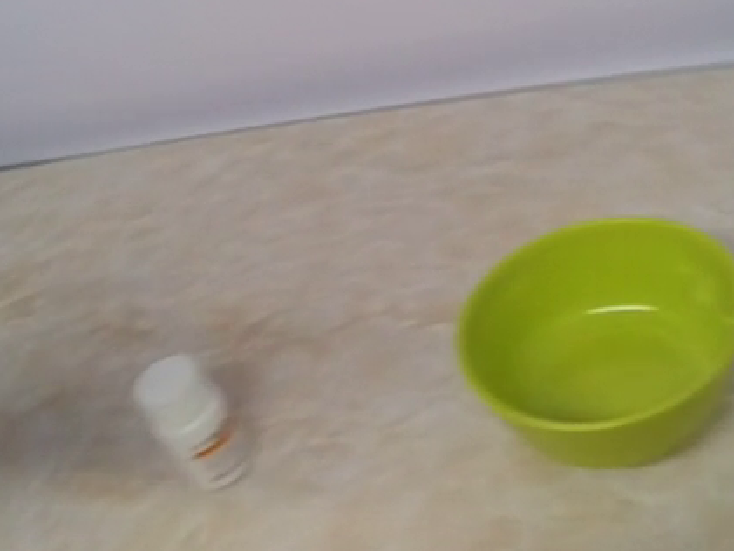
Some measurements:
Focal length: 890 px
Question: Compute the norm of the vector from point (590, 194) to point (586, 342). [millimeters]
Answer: 124 millimeters

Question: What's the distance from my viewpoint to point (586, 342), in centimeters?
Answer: 37.3 centimeters

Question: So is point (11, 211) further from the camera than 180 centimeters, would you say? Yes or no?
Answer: No

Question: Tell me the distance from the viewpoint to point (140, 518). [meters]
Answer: 0.402 meters

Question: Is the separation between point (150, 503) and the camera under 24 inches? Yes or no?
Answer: Yes

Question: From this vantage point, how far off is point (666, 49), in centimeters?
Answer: 56.6 centimeters

